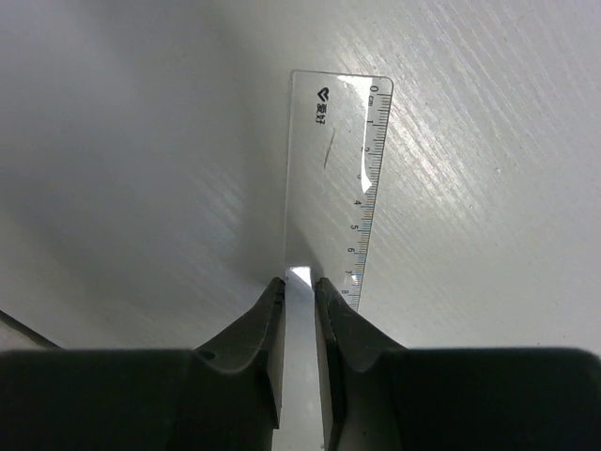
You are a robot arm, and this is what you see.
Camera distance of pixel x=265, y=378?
The camera is 70 millimeters from pixel x=265, y=378.
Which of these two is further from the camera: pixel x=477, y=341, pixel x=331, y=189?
Pixel x=477, y=341, it's more distant.
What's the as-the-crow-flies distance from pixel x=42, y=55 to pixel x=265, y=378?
roughly 111 millimeters
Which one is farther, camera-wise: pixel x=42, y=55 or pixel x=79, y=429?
Pixel x=42, y=55 is the farther one.
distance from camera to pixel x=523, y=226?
I'd estimate 140 millimeters.
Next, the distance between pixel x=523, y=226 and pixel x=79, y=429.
Around 151 millimeters.
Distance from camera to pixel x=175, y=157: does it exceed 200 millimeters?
Nope
